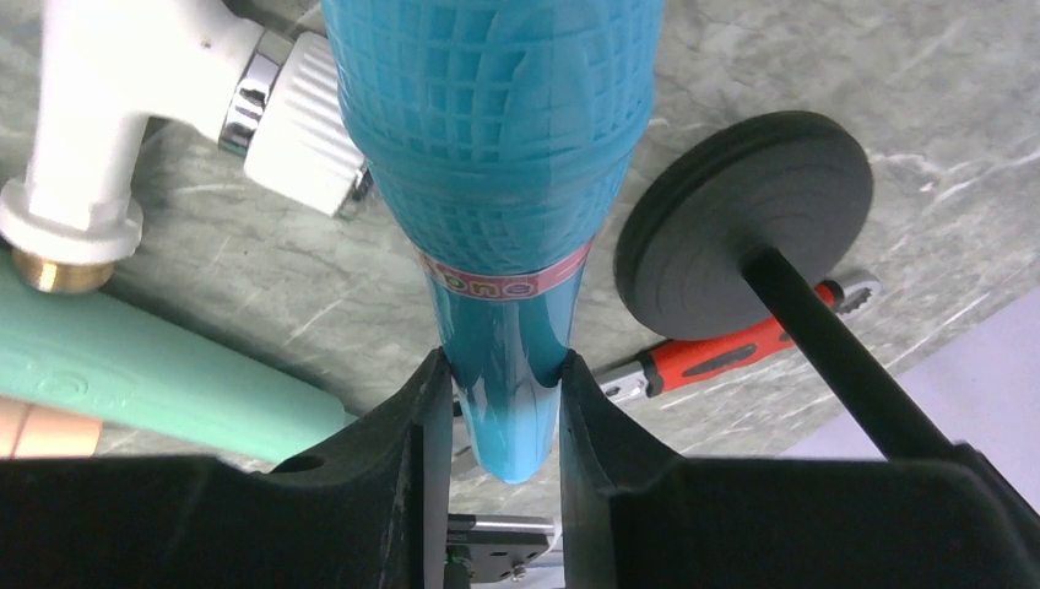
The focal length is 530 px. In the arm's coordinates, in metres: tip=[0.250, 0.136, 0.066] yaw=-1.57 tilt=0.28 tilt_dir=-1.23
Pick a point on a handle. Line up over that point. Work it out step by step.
Handle: at (681, 362)
Where the gripper would land: (509, 358)
Offset right in the image ≈ 0.095 m
Offset up in the image ≈ -0.092 m
Image right, in the arm's axes = (cos(yaw), sin(yaw)) = (cos(-1.57), sin(-1.57)) = (0.001, -1.000)
Image up, in the arm's axes = (-sin(yaw), cos(yaw)) = (1.000, 0.001)
Move = offset right * image right + offset up * image up = 0.095 * (0.001, -1.000) + (-0.092) * (1.000, 0.001) = (-0.092, -0.095) m
Goal = tip + move = (0.250, 0.136) + (-0.092, -0.095) = (0.158, 0.041) m
Distance to move = sqrt((-0.092)^2 + (-0.095)^2) = 0.132 m
Lined up to begin with (within 0.02 m)? 0.132 >= 0.02, so no
